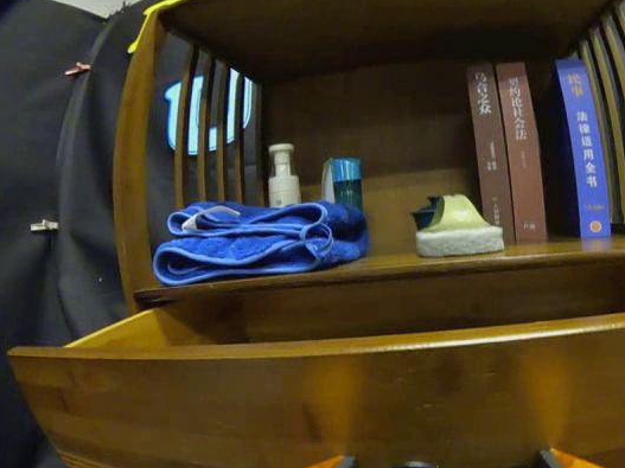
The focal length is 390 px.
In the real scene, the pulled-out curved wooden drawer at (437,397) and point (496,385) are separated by 21 millimeters, point to point.
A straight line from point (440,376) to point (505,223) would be 354 millimeters long.
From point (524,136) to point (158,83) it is 1149 millimeters.
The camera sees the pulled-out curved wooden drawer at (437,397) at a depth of 112 millimeters.
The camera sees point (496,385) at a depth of 106 millimeters.
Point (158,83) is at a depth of 1117 millimeters.
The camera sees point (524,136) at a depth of 399 millimeters.
